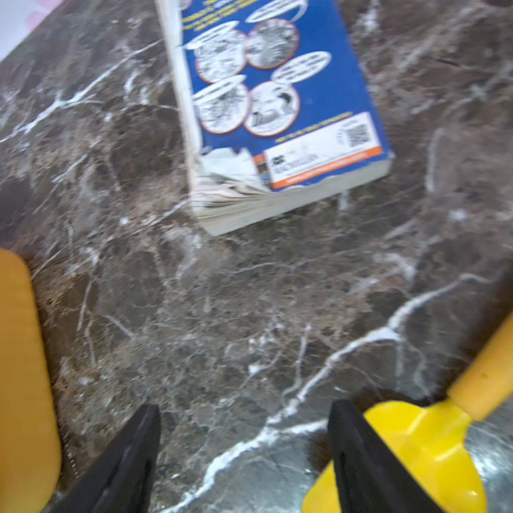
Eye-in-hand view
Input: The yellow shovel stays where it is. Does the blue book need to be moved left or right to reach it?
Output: Right.
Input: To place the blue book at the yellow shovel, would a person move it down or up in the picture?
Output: Down.
